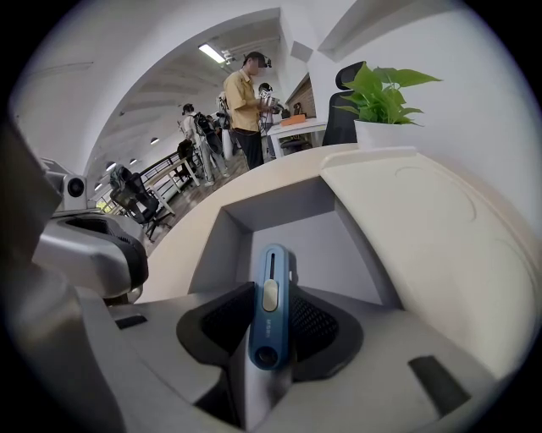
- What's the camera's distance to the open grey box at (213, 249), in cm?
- 11.7 cm
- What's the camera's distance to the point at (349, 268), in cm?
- 10.6 cm
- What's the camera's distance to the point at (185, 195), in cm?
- 256.2 cm
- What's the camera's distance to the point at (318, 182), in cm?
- 12.4 cm
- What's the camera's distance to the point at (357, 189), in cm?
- 8.5 cm
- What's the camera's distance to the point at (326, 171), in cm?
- 11.0 cm
